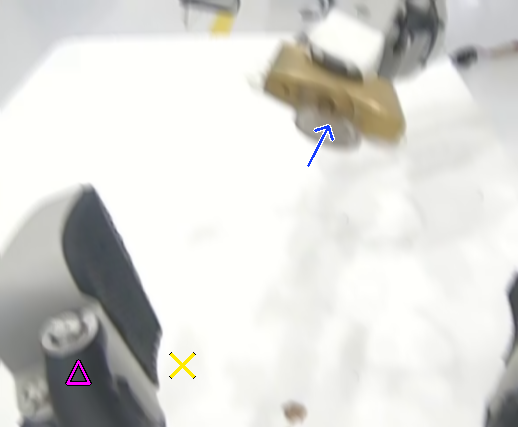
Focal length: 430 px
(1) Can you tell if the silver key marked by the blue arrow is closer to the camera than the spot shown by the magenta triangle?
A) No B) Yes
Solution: A
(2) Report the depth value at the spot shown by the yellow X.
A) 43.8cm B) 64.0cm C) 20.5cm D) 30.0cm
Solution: D
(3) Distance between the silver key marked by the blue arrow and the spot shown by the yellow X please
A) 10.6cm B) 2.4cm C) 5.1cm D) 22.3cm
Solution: D
